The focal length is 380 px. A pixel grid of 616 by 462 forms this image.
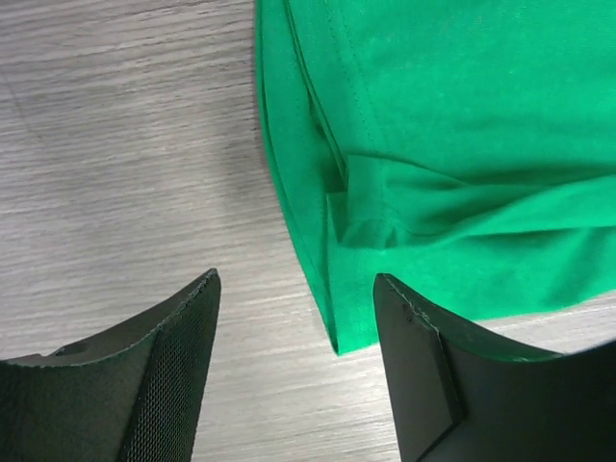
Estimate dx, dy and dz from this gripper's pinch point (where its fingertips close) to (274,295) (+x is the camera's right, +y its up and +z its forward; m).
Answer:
(-0.015, -0.015, 0.055)

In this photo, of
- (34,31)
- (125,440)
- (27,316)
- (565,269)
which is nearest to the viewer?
(125,440)

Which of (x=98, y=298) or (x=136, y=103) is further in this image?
(x=98, y=298)

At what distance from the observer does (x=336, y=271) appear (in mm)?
192

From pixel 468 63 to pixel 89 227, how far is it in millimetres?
189

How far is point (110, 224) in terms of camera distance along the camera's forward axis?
0.183m

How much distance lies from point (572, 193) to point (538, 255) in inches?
1.21

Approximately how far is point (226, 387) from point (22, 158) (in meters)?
0.161

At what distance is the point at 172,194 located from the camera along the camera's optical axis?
0.179m

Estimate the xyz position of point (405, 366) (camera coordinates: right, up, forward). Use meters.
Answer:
(0.027, -0.037, 0.104)

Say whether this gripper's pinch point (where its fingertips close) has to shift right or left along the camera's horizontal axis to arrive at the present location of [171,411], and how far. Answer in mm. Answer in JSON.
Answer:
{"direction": "left", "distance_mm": 30}

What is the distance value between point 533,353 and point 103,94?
0.177m

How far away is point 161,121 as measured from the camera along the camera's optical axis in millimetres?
165

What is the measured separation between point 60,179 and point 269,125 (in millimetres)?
101

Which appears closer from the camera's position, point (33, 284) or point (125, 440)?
point (125, 440)

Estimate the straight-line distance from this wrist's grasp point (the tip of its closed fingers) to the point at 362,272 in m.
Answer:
0.054

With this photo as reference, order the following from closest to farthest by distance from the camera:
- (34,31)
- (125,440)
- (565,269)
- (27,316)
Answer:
(125,440) → (34,31) → (565,269) → (27,316)

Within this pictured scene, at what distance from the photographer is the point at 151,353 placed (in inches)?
3.09

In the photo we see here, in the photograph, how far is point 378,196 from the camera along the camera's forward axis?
5.85 inches

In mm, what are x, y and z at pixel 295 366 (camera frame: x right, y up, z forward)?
(-8, -79, 225)

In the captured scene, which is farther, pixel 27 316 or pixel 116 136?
pixel 27 316

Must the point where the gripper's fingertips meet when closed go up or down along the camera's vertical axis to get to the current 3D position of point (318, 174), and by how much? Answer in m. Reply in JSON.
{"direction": "up", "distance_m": 0.045}

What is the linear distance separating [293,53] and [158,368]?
5.05 inches

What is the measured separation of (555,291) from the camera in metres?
0.181

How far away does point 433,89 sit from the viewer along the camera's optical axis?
16.1 cm

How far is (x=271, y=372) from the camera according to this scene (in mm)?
226

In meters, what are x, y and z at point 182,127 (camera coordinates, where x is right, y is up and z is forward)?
(-0.056, 0.047, 0.167)
